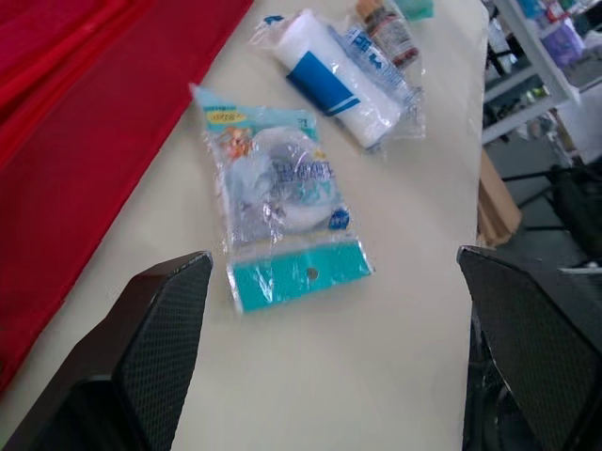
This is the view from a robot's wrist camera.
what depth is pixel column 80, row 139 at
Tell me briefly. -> 0.124 m, roughly.
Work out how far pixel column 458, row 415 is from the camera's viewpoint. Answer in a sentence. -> Its depth is about 0.211 m.
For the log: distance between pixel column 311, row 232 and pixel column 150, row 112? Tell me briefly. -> About 0.084 m, straight-line.
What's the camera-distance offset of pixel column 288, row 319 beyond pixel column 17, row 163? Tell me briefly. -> 0.051 m.
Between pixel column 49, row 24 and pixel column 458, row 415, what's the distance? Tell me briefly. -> Around 0.265 m, point to point.
